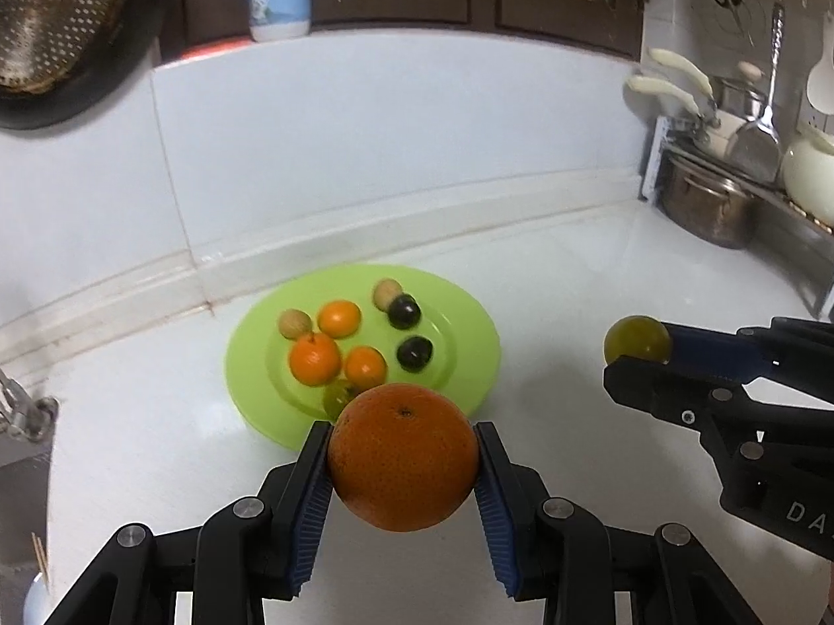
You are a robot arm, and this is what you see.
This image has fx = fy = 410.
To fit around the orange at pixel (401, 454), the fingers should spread forty millimetres.
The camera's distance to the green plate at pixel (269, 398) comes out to two hundred eighty-one millimetres.
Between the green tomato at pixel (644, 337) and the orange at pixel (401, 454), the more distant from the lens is the green tomato.
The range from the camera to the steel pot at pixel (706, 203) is four hundred eighty-five millimetres.
